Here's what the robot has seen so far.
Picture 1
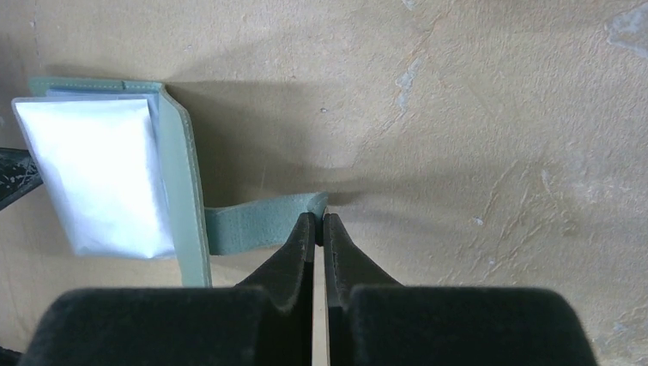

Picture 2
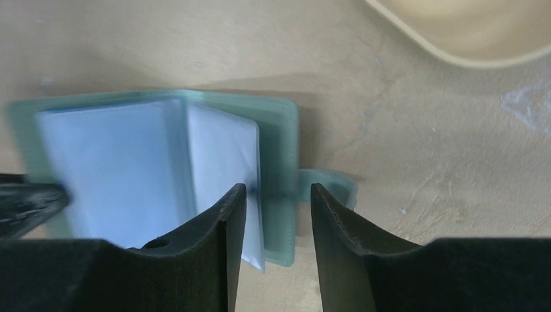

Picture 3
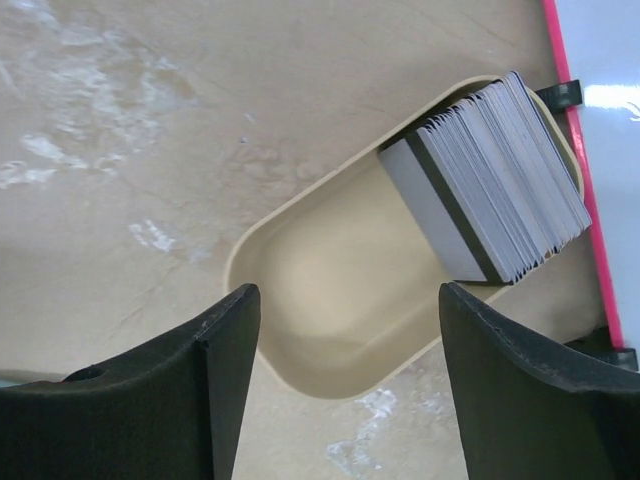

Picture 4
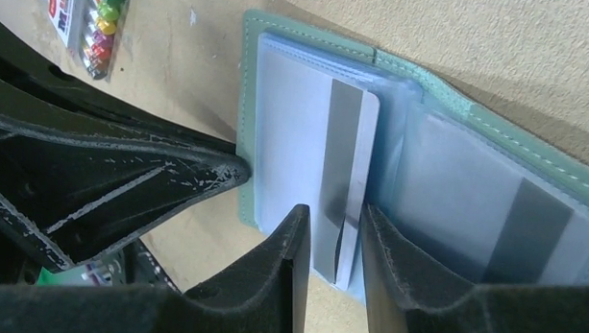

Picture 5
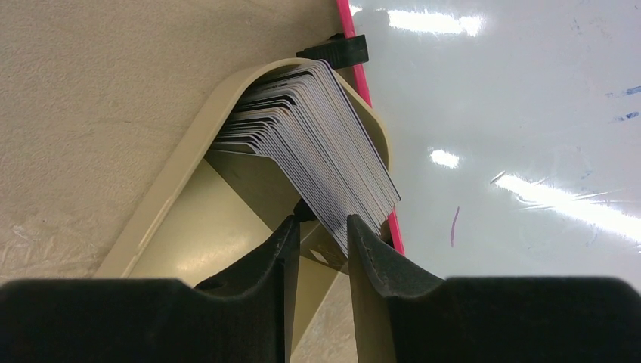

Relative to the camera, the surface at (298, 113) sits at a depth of 0.13 m.
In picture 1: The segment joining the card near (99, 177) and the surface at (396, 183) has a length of 0.15 m.
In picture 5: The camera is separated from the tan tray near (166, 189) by 0.13 m.
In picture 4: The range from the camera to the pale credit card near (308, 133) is 0.15 m.
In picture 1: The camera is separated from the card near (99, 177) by 0.19 m.
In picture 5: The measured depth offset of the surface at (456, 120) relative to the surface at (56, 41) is 0.06 m.
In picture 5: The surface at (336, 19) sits 0.19 m from the camera.
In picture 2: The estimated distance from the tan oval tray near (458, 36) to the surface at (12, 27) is 0.26 m.
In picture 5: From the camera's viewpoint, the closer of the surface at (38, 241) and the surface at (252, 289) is the surface at (252, 289).
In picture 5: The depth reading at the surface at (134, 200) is 0.16 m.
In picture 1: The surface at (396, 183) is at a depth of 0.16 m.
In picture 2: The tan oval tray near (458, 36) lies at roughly 0.14 m from the camera.
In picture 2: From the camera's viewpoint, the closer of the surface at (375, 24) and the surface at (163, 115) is the surface at (375, 24).
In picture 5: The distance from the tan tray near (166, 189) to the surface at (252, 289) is 0.09 m.
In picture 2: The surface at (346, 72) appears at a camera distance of 0.15 m.
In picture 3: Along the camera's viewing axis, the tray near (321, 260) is 0.25 m out.
